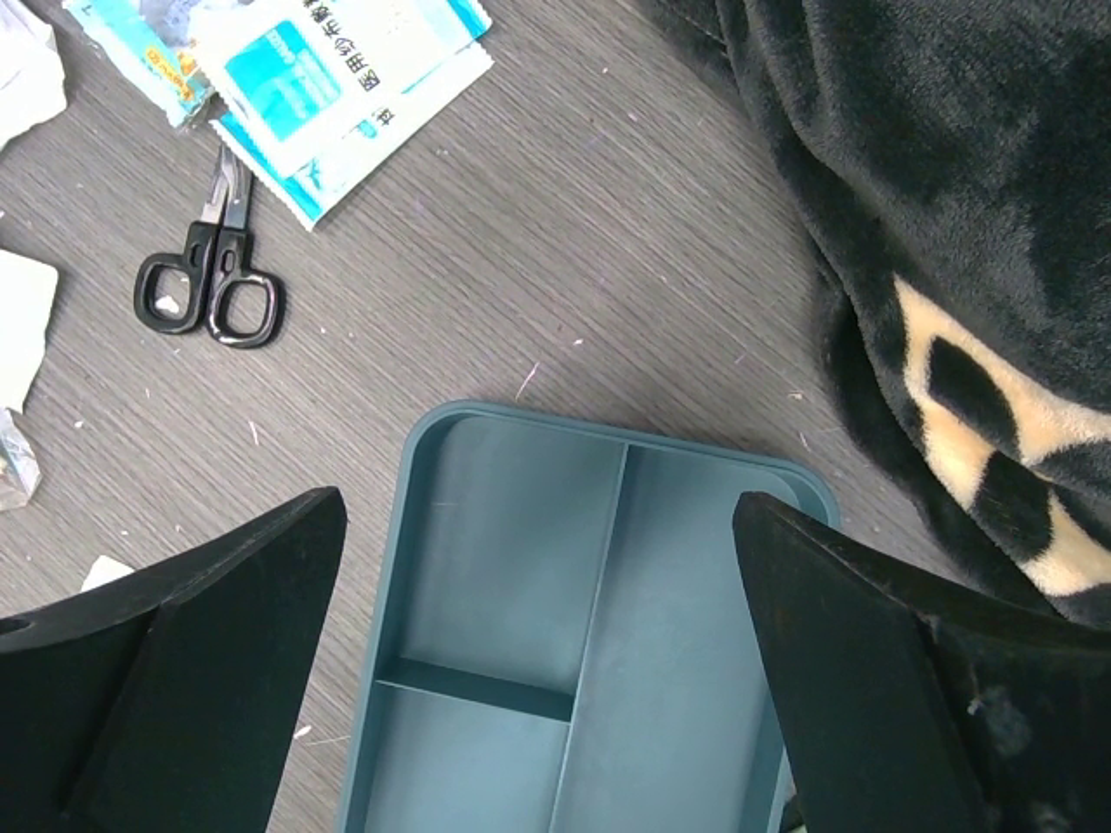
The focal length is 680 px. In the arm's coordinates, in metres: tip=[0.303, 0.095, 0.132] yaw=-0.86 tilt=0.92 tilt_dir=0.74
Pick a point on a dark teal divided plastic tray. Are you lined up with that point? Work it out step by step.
Dark teal divided plastic tray: at (565, 681)
Where the gripper would land if it went straight down: (553, 482)
Error right in the picture ≈ 0.005 m
Error up in the picture ≈ -0.078 m
Picture right, in the arm's axes = (cos(yaw), sin(yaw)) = (cos(-0.86), sin(-0.86)) = (0.652, -0.758)
Picture up, in the arm's axes = (-sin(yaw), cos(yaw)) = (0.758, 0.652)
Move = error right × picture right + error up × picture up = 0.005 × (0.652, -0.758) + (-0.078) × (0.758, 0.652) = (-0.056, -0.055) m
Goal = tip + move = (0.303, 0.095) + (-0.056, -0.055) = (0.247, 0.040) m
Length of the move = √((-0.056)² + (-0.055)²) = 0.078 m
Lined up (within 0.02 m)? 0.078 ≥ 0.02, so no
